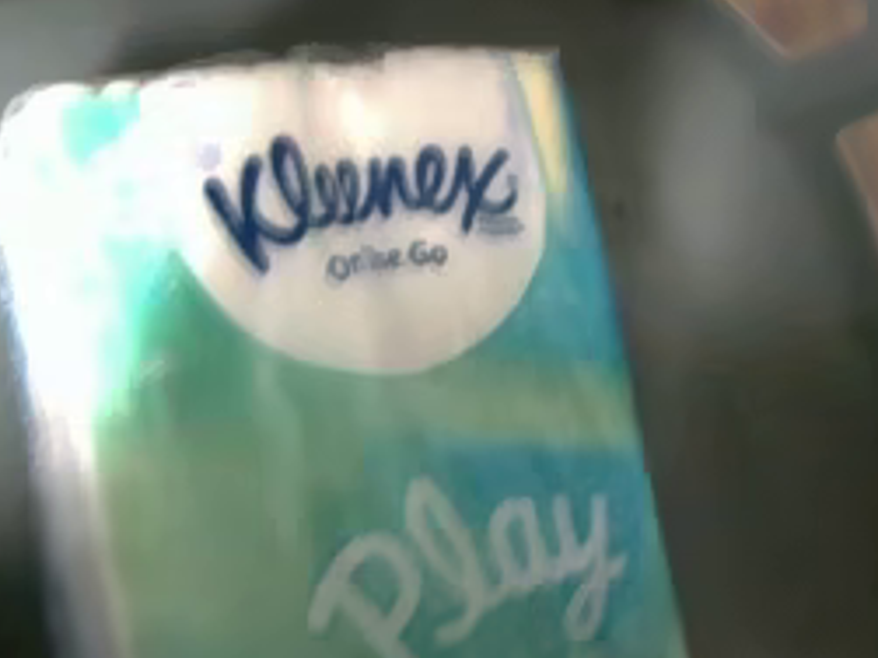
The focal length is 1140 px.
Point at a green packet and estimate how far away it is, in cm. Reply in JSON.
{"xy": [369, 603], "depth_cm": 8.7}
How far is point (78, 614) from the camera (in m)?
0.082
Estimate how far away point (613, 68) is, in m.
0.133
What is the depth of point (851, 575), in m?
0.136
